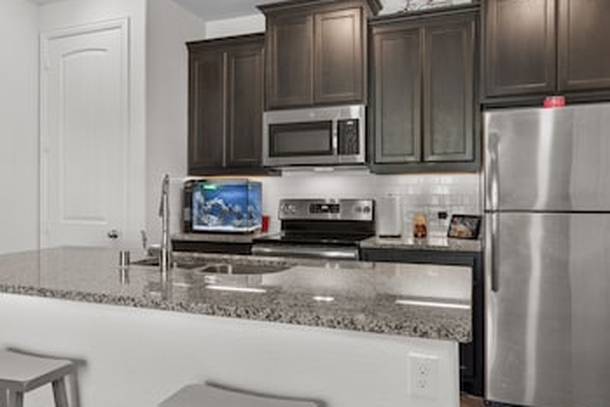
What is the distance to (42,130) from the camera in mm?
3841

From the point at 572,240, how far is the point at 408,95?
130 cm

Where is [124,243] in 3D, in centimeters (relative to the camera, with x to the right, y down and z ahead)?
(-127, 28, 363)

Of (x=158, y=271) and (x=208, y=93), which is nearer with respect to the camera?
(x=158, y=271)

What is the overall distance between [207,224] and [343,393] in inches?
104

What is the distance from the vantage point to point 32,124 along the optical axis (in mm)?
3793

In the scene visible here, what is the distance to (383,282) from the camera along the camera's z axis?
73.0 inches

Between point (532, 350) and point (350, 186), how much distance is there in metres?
1.62

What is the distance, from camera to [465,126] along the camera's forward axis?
11.5ft

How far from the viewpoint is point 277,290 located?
64.4 inches

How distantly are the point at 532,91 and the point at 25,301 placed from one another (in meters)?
2.88

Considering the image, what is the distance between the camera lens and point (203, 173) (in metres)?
4.14

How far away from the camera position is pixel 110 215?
367 cm

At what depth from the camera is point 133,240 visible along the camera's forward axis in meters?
3.61

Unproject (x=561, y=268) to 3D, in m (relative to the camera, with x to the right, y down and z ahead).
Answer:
(1.28, 0.33, 2.93)

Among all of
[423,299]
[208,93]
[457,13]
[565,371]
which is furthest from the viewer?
[208,93]

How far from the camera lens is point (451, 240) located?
142 inches

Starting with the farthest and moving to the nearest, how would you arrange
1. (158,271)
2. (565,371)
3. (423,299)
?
(565,371), (158,271), (423,299)

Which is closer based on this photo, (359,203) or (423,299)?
(423,299)

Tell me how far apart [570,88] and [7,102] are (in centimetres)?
360

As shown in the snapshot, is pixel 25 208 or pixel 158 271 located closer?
pixel 158 271

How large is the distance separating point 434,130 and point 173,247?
78.2 inches

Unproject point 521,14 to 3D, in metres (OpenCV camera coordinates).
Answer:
(1.23, -1.10, 3.27)
